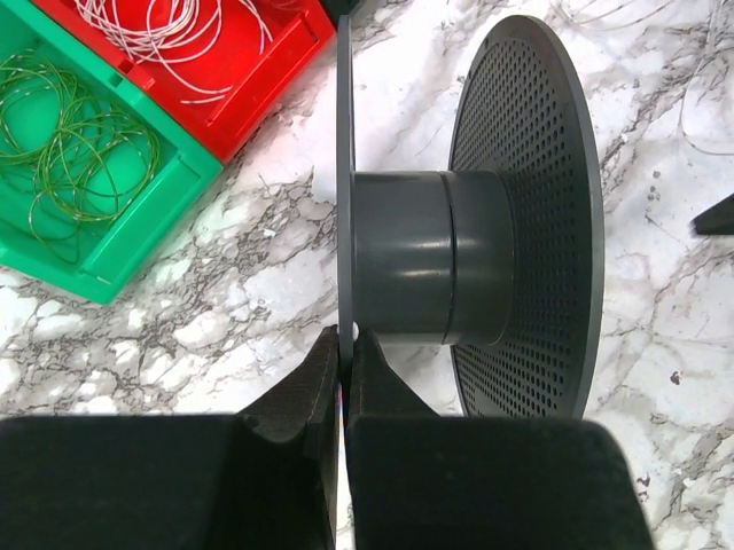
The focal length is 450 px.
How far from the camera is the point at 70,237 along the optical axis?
0.31 metres

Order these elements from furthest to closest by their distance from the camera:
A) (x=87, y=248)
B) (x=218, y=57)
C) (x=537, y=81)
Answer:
(x=218, y=57) > (x=87, y=248) > (x=537, y=81)

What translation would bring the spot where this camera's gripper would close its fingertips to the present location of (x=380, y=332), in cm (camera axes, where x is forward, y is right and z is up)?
(2.8, 1.0, -0.2)

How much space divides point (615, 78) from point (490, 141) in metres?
0.23

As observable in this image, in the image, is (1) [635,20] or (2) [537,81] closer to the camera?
(2) [537,81]

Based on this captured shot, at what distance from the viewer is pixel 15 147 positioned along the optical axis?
1.029ft

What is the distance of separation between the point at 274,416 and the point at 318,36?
0.29 meters

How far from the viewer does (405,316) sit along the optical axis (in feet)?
0.57

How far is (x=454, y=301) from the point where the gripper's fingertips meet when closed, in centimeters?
4.6

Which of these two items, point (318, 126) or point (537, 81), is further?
point (318, 126)

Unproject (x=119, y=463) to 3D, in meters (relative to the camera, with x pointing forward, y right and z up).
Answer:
(0.031, -0.018, -0.013)

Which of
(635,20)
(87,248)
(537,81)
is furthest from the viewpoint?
(635,20)

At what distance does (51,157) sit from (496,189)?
0.31 metres

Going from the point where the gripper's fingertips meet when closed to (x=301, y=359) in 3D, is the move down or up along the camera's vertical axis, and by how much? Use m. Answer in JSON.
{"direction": "down", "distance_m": 0.038}

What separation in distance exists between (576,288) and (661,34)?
13.52 inches

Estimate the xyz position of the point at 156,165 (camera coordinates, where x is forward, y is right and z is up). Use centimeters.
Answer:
(31.5, -15.1, 8.1)

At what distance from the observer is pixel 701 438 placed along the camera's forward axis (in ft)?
1.09

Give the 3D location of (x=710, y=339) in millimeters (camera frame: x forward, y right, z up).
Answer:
(338, 258, -45)

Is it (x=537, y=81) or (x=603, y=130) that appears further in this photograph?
(x=603, y=130)

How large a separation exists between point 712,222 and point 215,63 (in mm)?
323

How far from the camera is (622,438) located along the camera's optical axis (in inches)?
12.99

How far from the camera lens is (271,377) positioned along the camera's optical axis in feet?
1.05

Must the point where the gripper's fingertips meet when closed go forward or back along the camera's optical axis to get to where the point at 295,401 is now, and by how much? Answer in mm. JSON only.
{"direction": "back", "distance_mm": 64}

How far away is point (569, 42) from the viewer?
1.138ft

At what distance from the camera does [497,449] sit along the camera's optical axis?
0.03 m

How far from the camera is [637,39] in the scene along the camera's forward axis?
0.35 metres

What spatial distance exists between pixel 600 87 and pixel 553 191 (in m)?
0.27
